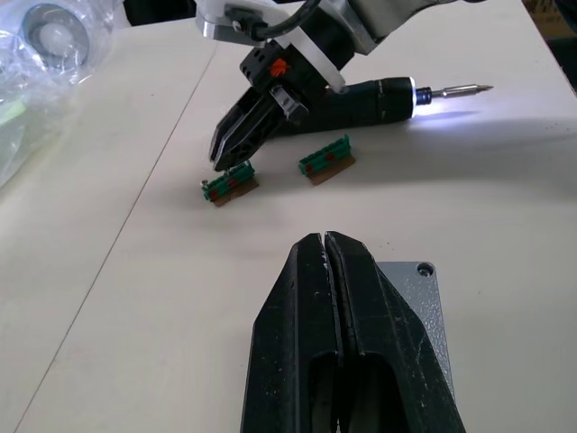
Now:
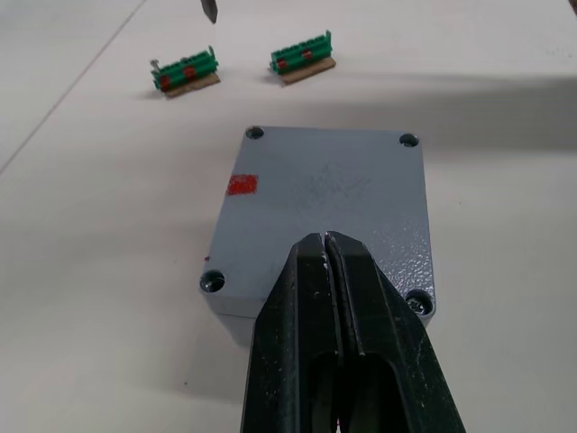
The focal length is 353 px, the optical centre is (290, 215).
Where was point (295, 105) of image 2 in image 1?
[324, 206]
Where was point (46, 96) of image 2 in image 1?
[119, 213]
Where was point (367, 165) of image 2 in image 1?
hidden
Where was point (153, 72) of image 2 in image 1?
[203, 188]
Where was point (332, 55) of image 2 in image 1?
[351, 154]
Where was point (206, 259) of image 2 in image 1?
hidden
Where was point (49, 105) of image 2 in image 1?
[123, 222]
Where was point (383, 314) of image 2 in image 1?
on the gripper
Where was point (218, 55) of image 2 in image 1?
[254, 164]
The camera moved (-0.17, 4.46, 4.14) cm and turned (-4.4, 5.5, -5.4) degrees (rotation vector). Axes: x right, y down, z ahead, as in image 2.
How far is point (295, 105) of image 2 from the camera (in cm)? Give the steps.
In image 1: (324, 206)
Lens distortion: small
Corrected for the turn = (324, 206) rotated by (4.4, -5.5, 5.4) degrees = (292, 181)
Parallax in y = 181 - 105 = 76 px
Pixels from centre = 181 - 215 = -34 px
Depth = (focal length · move down - pixels from centre · move ahead) / parallax = (353 · 4.46 - (-34) · 4.14) / 76 = (1574.38 - (-140.76)) / 76 = 1715.14 / 76 = 22.6 cm
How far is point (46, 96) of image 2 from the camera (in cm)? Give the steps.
In image 1: (119, 213)
Lens distortion: too large to triangulate
Estimated depth ≈ 24.2 cm
